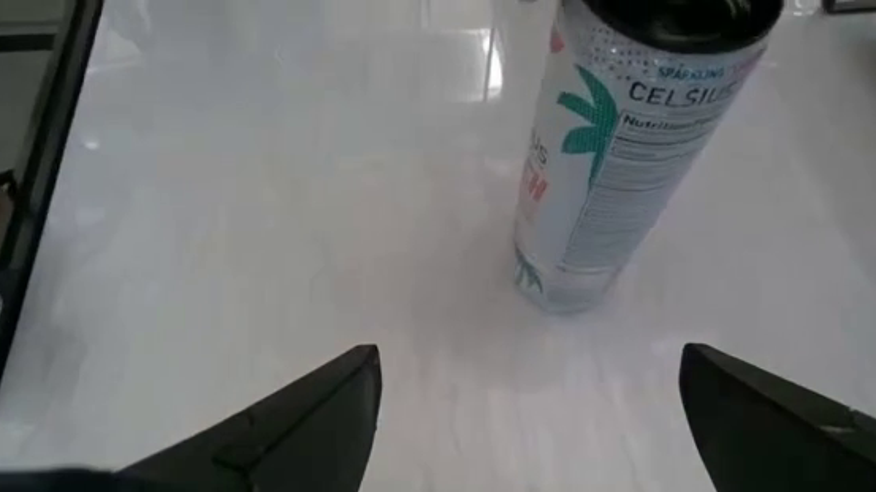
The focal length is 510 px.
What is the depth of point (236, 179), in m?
0.287
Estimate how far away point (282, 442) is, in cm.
6.4
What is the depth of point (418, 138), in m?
0.306
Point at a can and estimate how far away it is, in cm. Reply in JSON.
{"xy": [653, 57], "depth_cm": 12.6}
